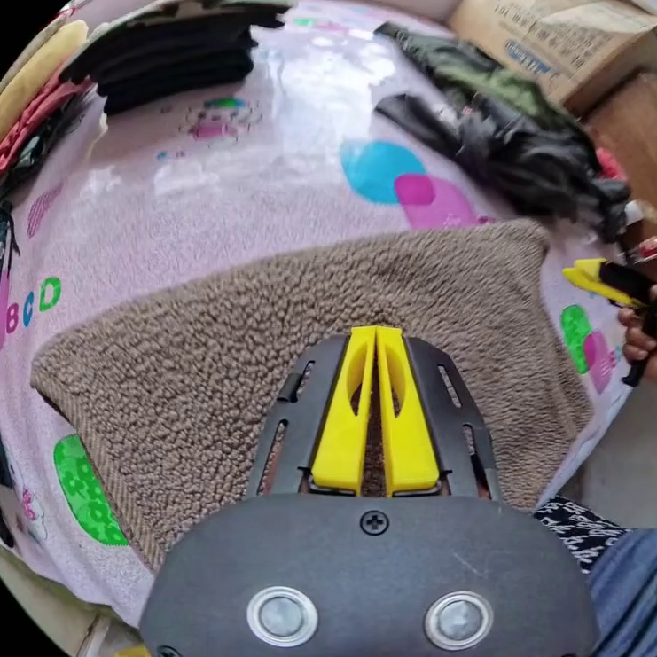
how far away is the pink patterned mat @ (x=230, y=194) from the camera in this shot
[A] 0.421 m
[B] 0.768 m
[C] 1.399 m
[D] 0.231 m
[D]
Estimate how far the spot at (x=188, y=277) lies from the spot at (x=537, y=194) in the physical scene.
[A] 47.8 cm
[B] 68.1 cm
[A]
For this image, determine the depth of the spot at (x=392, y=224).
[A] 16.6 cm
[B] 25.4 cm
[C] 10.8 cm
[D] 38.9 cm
[B]
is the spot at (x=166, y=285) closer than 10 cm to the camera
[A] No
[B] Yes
[A]
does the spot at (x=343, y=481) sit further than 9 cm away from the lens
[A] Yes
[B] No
[B]
